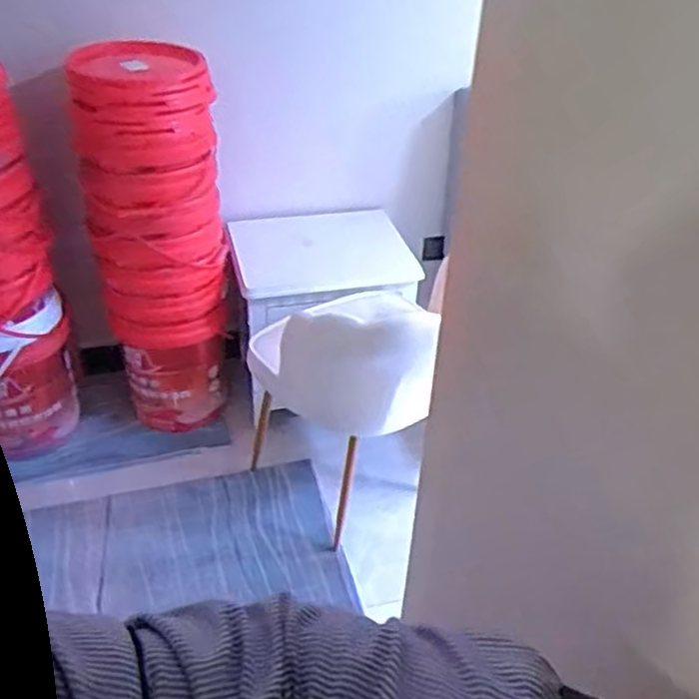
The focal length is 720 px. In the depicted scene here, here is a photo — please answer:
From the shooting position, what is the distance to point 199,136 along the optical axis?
1.56 meters

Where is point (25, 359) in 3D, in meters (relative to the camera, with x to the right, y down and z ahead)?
(-0.782, 0.025, 1.725)

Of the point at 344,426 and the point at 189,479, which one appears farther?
the point at 189,479

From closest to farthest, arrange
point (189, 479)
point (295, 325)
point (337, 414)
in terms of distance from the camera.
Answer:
point (295, 325) → point (337, 414) → point (189, 479)

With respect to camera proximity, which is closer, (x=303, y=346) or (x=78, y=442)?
(x=303, y=346)

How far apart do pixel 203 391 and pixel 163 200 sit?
0.57 metres

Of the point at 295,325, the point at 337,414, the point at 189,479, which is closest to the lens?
the point at 295,325

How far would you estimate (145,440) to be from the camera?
193.1 cm

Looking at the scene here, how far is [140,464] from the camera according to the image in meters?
1.89

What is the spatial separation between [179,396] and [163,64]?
0.83 m

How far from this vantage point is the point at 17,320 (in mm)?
1601

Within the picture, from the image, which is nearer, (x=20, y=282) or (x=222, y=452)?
(x=20, y=282)

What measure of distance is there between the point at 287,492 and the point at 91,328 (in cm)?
66.5

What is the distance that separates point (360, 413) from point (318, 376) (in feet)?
0.38

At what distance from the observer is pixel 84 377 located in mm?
2032

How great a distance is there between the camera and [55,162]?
151.1 centimetres

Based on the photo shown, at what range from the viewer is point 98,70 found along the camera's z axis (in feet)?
4.75

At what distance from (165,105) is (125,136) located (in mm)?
106

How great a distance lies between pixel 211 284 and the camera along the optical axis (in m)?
1.73

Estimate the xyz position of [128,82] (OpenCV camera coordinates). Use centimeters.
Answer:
(-44.6, -53.9, 144.3)

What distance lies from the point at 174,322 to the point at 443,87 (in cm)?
93.4

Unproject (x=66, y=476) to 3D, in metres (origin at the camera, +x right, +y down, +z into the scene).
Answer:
(-0.725, 0.326, 1.831)

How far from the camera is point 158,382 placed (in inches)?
73.59
